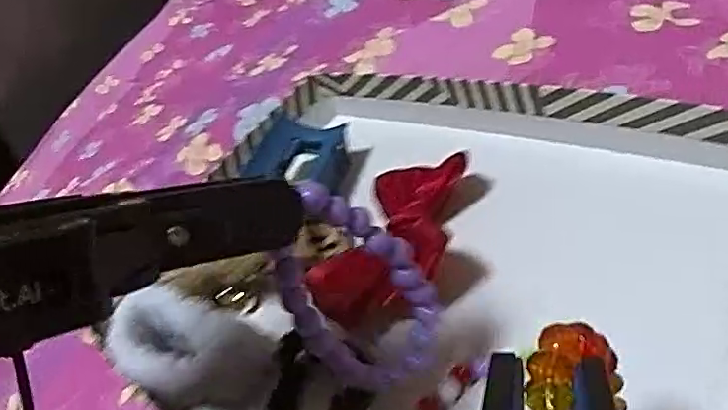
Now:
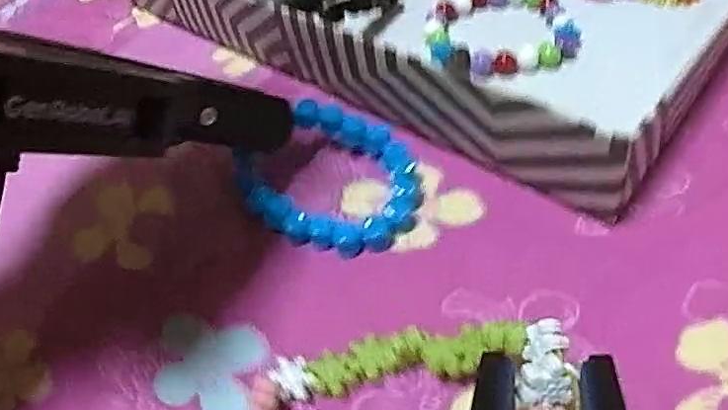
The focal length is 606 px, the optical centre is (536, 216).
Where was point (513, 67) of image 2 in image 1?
out of view
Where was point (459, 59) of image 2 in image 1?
out of view
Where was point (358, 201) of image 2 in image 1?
out of view
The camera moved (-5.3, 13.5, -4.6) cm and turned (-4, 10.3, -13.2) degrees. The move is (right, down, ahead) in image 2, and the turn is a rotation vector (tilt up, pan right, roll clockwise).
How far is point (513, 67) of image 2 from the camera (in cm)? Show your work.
In image 1: out of view, so can't triangulate
Depth ≈ 23.3 cm
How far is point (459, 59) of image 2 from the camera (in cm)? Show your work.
In image 1: out of view, so can't triangulate
Depth ≈ 23.2 cm
